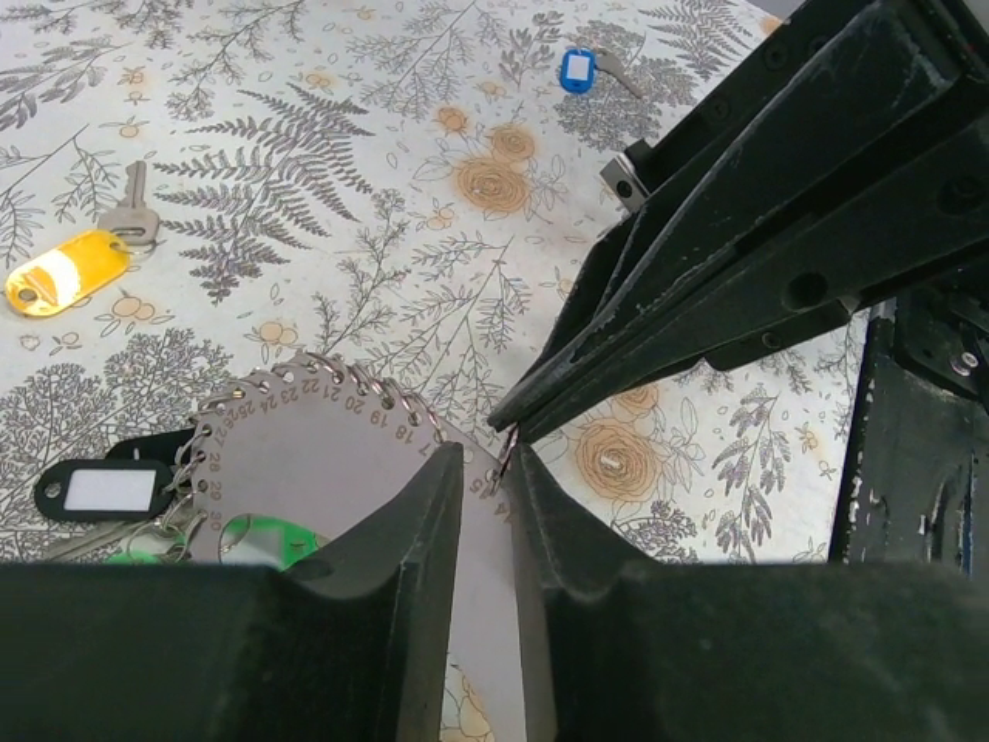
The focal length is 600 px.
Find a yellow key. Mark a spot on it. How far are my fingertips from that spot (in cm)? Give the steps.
Where the fingertips would meet: pixel (483, 454), depth ≈ 14.9 cm
Yellow key: pixel (62, 277), depth ≈ 24.5 cm
Ahead = object depth − fingertip depth = 24.5 − 14.9 = 9.6 cm
Right of the fingertips ≈ -17.6 cm
Down from the fingertips ≈ -6.0 cm
Distance = √(ahead² + right² + down²) = √(9.6² + (-17.6)² + (-6.0)²) = 20.9 cm
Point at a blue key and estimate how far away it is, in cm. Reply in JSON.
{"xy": [575, 70], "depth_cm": 41.2}
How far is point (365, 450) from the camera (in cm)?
17.9
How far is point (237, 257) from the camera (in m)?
0.278
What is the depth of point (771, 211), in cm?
13.2
